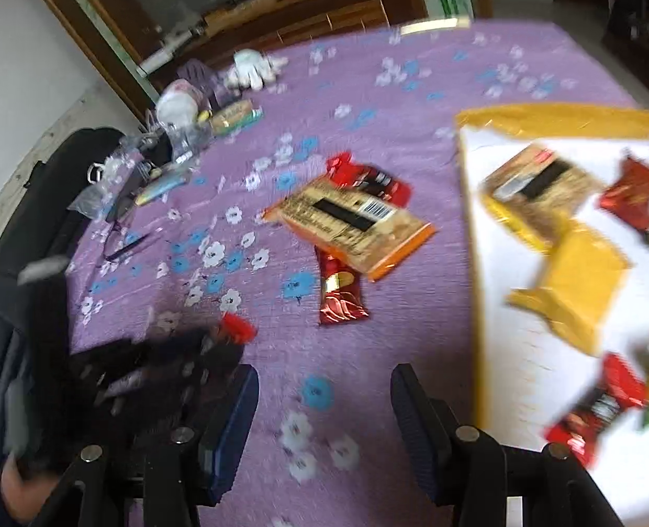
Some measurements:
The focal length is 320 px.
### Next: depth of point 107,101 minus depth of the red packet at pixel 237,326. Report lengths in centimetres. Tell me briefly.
Around 116.1 centimetres deeper.

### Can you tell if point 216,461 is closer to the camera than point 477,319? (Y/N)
Y

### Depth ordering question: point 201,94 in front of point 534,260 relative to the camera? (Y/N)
N

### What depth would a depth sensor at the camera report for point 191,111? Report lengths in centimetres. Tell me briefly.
Estimated at 53.9 centimetres.

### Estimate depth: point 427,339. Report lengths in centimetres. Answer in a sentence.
It's roughly 19.2 centimetres from the lens.

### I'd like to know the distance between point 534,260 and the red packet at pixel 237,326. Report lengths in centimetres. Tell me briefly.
Somewhere around 22.5 centimetres.

